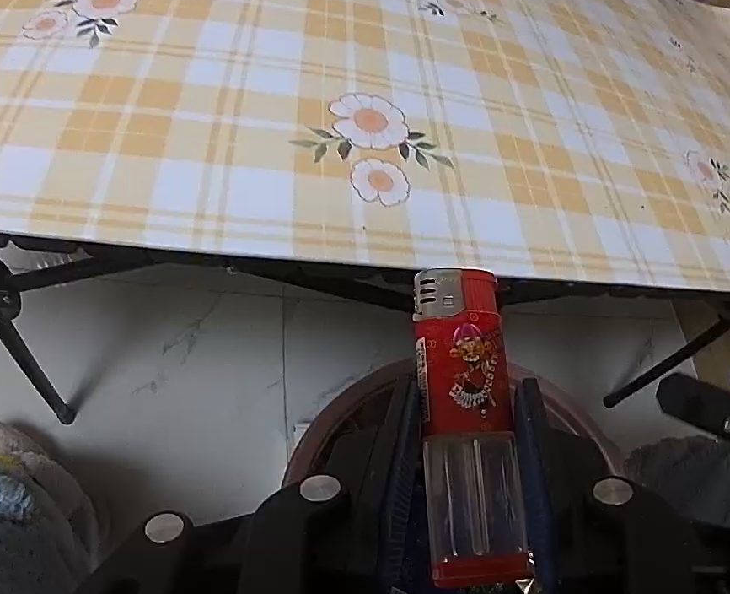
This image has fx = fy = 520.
Query: Find the distance between the brown bin at 316,440 and the orange plaid cloth at 299,52. In cm, please.
Result: Approx. 22.6 cm.
Query: the orange plaid cloth at 299,52 vs the brown bin at 316,440, which is further away
Result: The brown bin.
Query: camera to the red lighter at 464,415 distance pls
In cm, please.
Result: Approx. 11.5 cm.
